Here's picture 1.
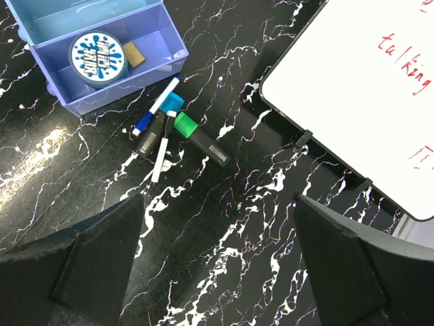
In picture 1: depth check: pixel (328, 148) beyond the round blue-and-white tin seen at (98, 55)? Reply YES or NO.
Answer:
YES
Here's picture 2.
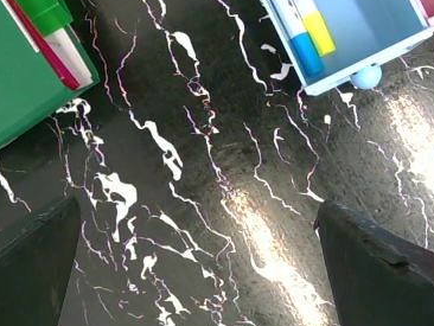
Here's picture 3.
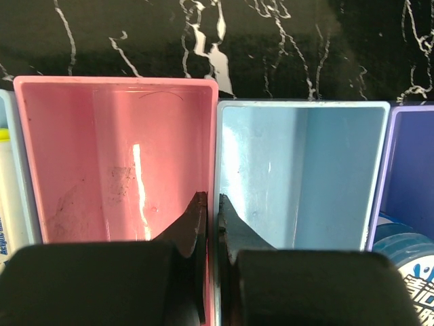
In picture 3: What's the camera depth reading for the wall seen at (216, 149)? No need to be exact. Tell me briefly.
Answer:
Maybe 101 millimeters.
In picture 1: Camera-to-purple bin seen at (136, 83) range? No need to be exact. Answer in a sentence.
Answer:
I'd estimate 363 millimeters.
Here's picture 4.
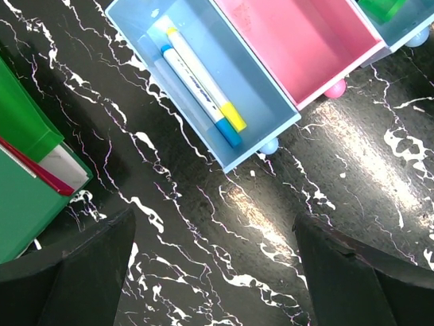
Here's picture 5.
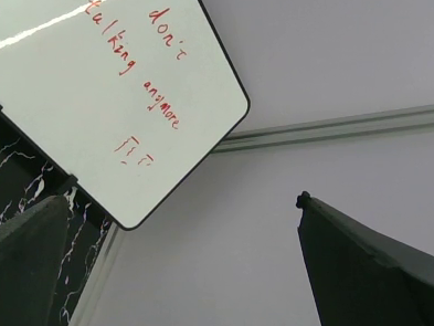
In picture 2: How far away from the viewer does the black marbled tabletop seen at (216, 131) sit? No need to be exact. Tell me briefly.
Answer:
Estimated at 359 millimeters.
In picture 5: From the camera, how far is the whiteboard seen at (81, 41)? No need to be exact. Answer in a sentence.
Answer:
It's roughly 505 millimeters from the lens.
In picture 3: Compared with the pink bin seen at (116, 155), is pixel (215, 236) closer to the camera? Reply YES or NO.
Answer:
YES
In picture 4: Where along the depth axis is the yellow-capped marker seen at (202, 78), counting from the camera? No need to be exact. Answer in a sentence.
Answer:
Its depth is about 310 millimeters.
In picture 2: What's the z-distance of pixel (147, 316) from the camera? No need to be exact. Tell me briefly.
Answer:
Somewhere near 385 millimeters.
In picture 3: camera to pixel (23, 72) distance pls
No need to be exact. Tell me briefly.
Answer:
156 millimeters or so.
